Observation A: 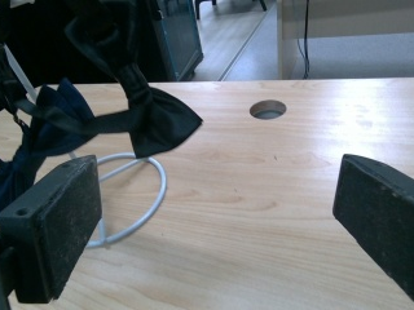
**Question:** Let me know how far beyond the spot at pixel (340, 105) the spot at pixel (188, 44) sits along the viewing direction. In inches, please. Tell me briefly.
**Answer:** I'd say 61.4 inches.

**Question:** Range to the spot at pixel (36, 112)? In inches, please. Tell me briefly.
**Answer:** About 6.4 inches.

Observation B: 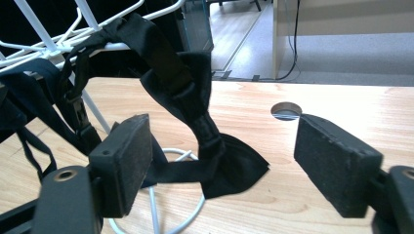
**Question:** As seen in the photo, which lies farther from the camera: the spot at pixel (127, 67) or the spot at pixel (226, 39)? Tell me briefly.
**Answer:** The spot at pixel (226, 39) is more distant.

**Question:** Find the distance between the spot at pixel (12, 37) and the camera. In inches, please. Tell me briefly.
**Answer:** 37.1 inches, roughly.

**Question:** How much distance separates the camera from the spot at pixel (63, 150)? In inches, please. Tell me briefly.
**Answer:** 15.2 inches, roughly.

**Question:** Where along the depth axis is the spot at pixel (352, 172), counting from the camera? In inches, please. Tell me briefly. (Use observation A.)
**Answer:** Maybe 3.4 inches.

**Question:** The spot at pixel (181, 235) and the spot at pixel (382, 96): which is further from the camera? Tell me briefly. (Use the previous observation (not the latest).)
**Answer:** That would be the spot at pixel (382, 96).

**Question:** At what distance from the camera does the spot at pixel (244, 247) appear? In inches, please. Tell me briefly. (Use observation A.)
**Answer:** 9.5 inches or so.

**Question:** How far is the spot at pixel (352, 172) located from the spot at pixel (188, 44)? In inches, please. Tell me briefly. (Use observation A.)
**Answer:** About 78.8 inches, straight-line.

